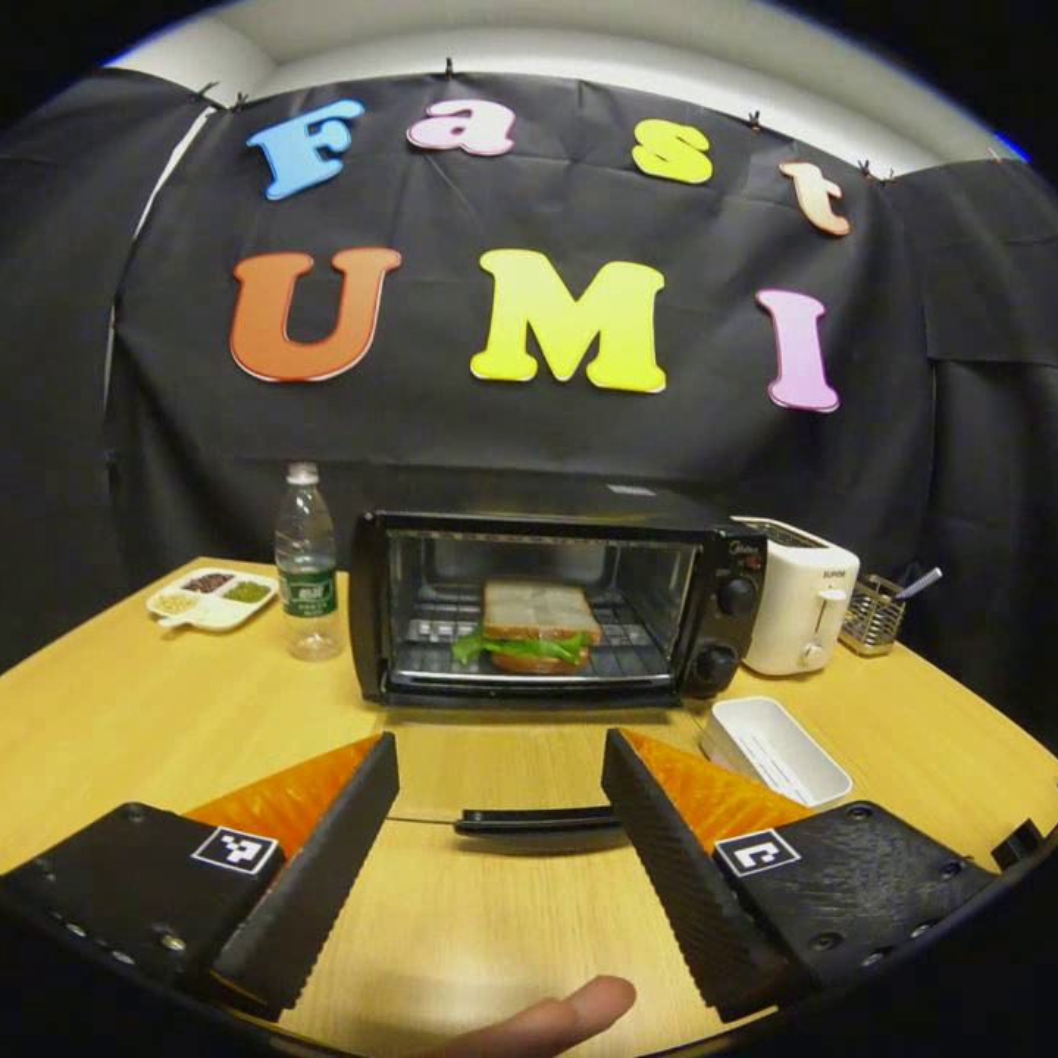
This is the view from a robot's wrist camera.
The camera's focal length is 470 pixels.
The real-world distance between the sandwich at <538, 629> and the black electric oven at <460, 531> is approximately 12 centimeters.
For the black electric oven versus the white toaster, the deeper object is the white toaster.
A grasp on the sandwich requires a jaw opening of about 10 centimeters.
